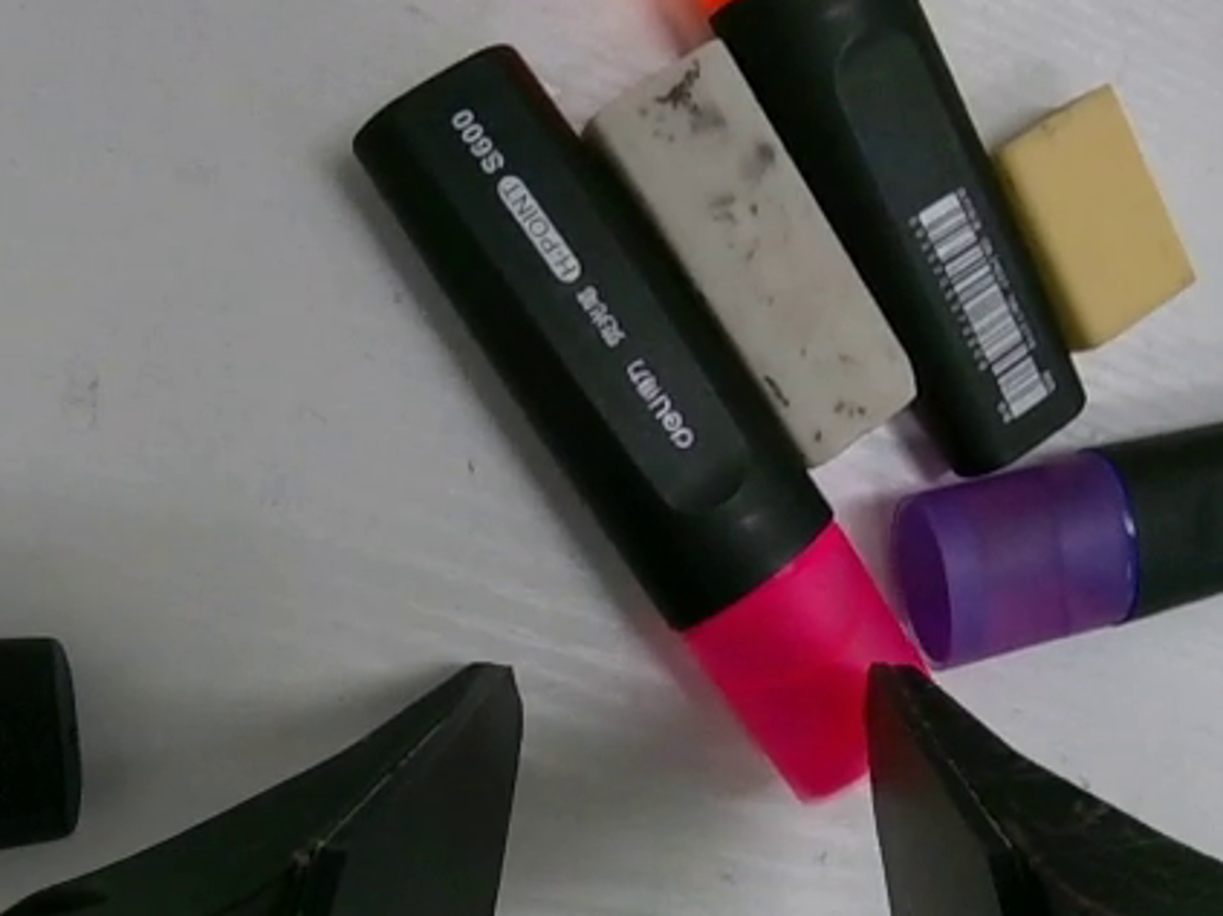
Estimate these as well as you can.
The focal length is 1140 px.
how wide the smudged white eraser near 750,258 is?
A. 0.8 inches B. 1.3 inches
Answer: A.
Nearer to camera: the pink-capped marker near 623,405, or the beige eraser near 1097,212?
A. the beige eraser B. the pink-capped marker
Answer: B.
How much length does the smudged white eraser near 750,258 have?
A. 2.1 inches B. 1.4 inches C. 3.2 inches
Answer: A.
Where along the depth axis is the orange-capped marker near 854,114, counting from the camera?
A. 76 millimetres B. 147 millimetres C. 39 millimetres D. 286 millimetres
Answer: B.
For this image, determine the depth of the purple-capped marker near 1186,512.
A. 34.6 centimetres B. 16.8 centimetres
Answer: B.
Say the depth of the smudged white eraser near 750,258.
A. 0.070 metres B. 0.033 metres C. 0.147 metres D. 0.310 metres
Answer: C.
